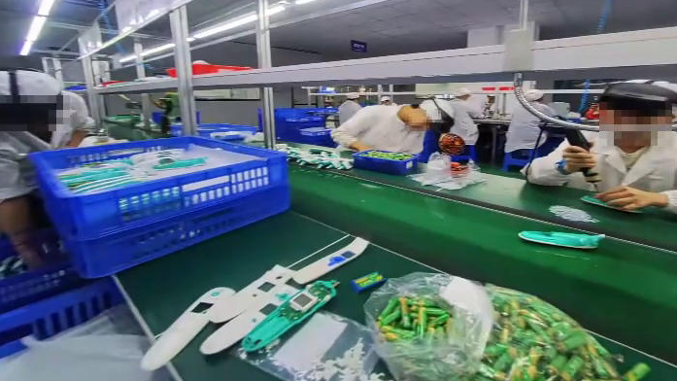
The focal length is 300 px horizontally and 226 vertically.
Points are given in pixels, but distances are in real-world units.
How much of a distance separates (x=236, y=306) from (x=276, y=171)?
36.9 centimetres

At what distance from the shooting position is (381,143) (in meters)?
1.666

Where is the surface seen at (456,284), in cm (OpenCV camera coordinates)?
(15.2, 15.1, 42.2)

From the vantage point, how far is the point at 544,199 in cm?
101.8

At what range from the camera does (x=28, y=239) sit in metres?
1.276

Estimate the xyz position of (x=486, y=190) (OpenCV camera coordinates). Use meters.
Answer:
(0.512, 0.000, 1.028)

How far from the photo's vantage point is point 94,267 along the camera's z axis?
0.606 metres

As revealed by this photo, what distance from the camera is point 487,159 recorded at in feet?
14.067

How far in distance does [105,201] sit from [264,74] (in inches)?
30.17

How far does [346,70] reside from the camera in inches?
46.26

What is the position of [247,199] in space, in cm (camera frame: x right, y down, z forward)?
(-20.3, 1.9, 74.5)

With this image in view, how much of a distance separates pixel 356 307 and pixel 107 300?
19.73 inches

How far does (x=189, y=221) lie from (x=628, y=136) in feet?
3.920

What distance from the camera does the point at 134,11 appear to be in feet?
3.812

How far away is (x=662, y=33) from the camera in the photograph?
26.6 cm

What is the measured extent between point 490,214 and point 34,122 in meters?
1.468

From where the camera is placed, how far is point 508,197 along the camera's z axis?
1.014m
